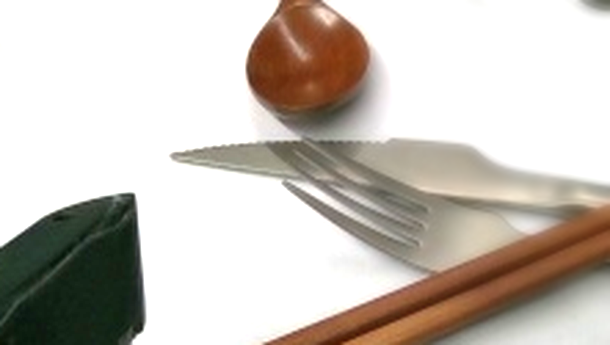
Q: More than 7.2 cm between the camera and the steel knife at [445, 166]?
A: Yes
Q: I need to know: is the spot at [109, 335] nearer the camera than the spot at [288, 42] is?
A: Yes
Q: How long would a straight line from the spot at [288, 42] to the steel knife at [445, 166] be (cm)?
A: 7.3
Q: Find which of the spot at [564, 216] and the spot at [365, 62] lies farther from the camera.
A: spot at [365, 62]
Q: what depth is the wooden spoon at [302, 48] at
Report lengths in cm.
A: 20.6
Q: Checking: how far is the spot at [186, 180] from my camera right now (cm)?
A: 19.3
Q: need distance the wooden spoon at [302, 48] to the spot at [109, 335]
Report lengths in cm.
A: 14.4
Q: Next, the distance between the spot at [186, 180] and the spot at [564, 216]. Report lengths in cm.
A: 11.3
